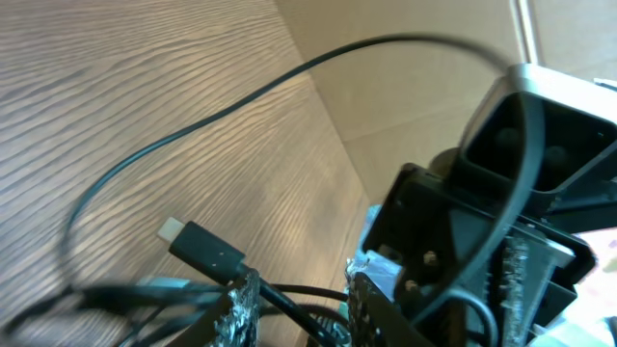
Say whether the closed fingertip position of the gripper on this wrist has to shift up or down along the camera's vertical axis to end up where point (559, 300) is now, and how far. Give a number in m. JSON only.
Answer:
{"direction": "down", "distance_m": 0.029}

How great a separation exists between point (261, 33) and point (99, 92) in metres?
0.377

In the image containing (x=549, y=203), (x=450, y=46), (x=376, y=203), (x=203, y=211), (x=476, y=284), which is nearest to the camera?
(x=476, y=284)

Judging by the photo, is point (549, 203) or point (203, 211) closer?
point (549, 203)

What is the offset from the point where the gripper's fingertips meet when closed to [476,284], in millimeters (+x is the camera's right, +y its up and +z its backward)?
(66, -10, -26)

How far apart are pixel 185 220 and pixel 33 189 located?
0.149 meters

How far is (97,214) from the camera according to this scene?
29.6 centimetres

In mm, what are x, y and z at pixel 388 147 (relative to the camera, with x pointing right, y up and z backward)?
(202, 66, -797)

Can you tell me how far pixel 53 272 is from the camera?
258 millimetres

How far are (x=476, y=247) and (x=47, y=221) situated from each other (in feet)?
1.050

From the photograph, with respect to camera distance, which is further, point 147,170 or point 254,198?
point 254,198

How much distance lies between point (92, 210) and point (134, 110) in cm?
12.3

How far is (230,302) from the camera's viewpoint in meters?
0.070

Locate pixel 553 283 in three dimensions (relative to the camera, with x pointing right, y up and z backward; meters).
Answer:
(0.121, -0.054, -0.153)

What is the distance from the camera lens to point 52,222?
265 millimetres

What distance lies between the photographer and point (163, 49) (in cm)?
40.7

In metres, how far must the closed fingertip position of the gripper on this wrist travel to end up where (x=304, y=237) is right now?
0.491

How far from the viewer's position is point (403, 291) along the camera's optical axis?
0.162m

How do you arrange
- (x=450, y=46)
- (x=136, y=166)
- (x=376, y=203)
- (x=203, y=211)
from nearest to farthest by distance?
(x=136, y=166), (x=203, y=211), (x=450, y=46), (x=376, y=203)

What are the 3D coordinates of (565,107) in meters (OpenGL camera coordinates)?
(0.092, 0.024, -0.112)

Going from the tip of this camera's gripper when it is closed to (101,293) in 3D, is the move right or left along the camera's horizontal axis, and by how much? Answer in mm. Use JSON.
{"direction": "left", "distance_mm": 189}

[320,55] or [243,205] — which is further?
[320,55]

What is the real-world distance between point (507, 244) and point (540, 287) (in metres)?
0.020

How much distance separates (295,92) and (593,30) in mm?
556

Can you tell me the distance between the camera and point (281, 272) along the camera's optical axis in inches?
19.72

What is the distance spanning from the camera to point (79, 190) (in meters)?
0.288

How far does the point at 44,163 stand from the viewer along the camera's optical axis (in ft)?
0.885
